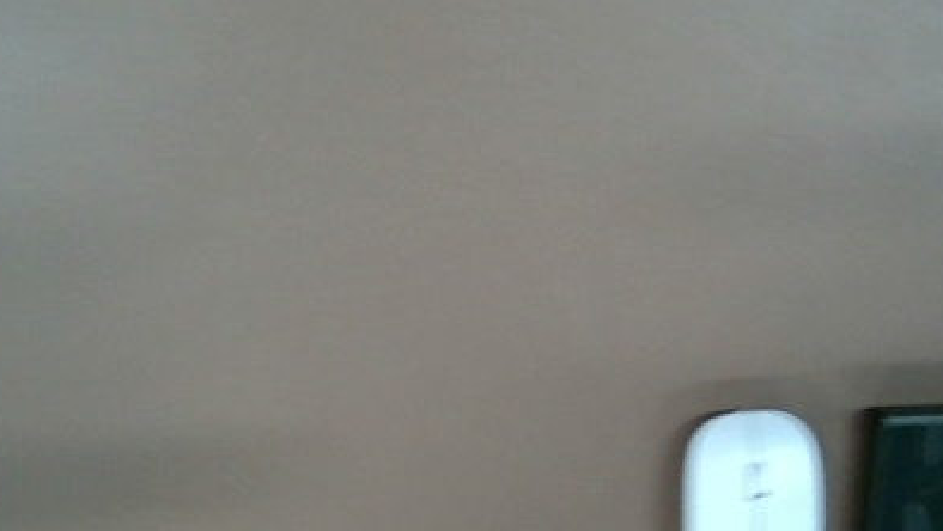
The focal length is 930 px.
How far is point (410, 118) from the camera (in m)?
0.364
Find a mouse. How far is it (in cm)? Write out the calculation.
Position in the image: (752, 477)
Endpoints: (682, 527), (821, 530)
Size in pixels = sqrt((821 - 682)^2 + (530 - 527)^2) = 139 px
Physical size: about 6.0 cm
Distance = focal length * physical size / size in pixels = 930 * 6.0 / 139 = 40.1 cm
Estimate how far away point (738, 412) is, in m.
0.400
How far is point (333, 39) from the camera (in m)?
0.354
